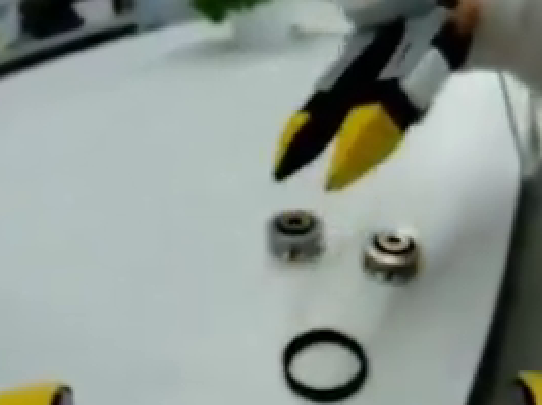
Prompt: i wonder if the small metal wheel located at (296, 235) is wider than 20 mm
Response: yep

